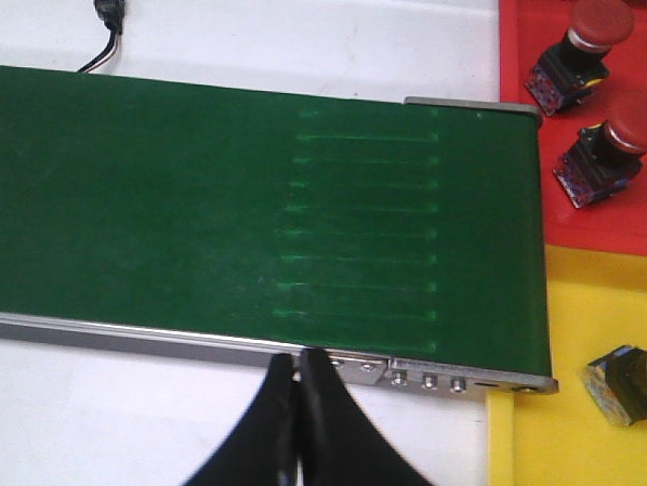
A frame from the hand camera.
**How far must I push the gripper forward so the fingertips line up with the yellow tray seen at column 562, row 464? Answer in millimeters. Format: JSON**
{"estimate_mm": 139}

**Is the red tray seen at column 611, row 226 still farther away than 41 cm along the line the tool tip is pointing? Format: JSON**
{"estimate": false}

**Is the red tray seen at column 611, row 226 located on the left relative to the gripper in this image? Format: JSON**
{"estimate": false}

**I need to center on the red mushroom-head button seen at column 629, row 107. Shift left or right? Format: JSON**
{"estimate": "right"}

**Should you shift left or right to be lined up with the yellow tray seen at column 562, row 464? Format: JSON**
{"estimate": "right"}

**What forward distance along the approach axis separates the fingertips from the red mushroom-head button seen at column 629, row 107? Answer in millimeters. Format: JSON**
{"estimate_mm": 208}

